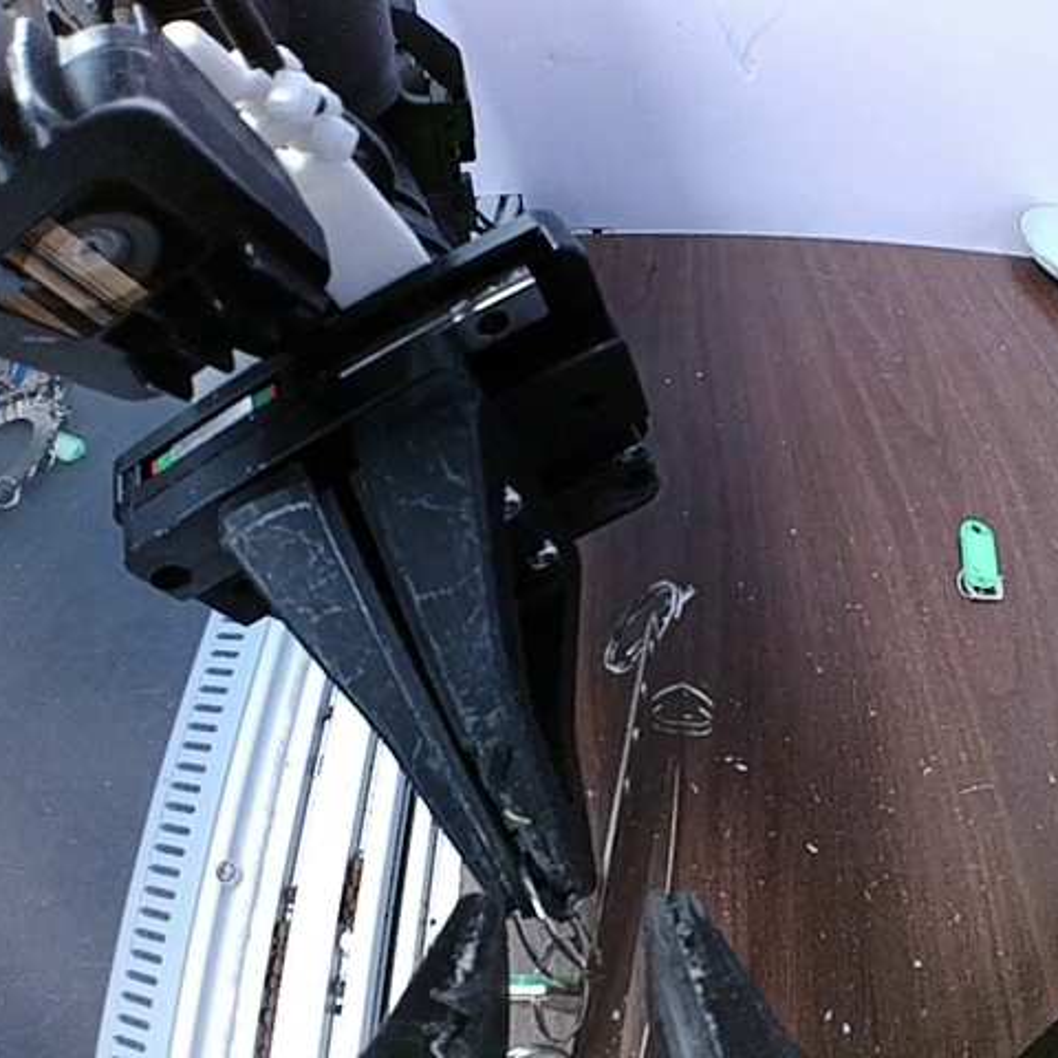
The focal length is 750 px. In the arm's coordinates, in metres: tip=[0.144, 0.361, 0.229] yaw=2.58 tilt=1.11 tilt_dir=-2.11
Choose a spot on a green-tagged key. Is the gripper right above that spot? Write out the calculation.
Green-tagged key: at (981, 583)
Where the gripper would land: (594, 1009)
Error right in the picture ≈ 0.222 m
Error up in the picture ≈ 0.197 m
Picture right, in the arm's axes = (cos(yaw), sin(yaw)) = (cos(2.58), sin(2.58)) = (-0.846, 0.533)
Picture up, in the arm's axes = (-sin(yaw), cos(yaw)) = (-0.533, -0.846)
Move = error right × picture right + error up × picture up = 0.222 × (-0.846, 0.533) + 0.197 × (-0.533, -0.846) = (-0.293, -0.048) m
Goal = tip + move = (0.144, 0.361) + (-0.293, -0.048) = (-0.149, 0.313) m
Distance to move = √((-0.293)² + (-0.048)²) = 0.297 m
Lined up (within 0.02 m)? 0.297 ≥ 0.02, so no
